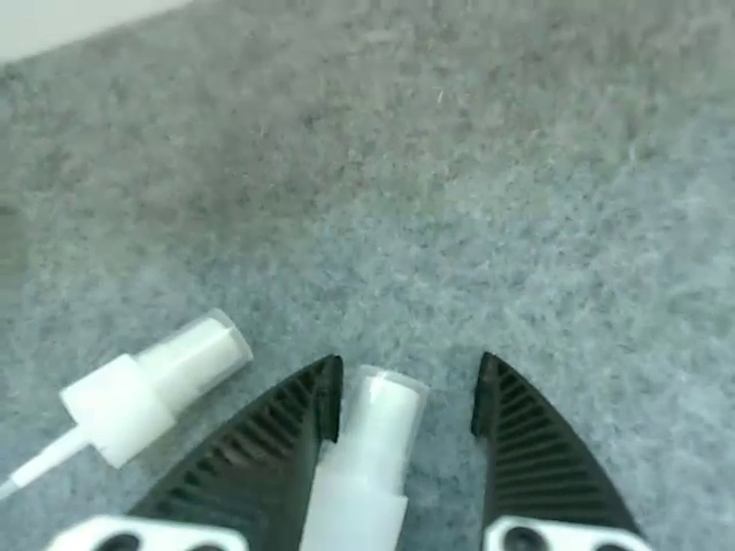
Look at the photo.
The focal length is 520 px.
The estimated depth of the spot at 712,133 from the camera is 13 centimeters.
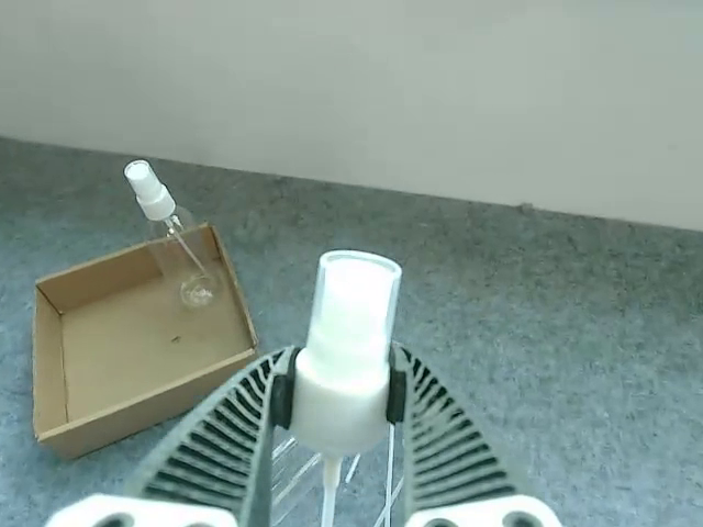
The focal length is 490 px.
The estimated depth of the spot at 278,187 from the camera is 54 centimeters.
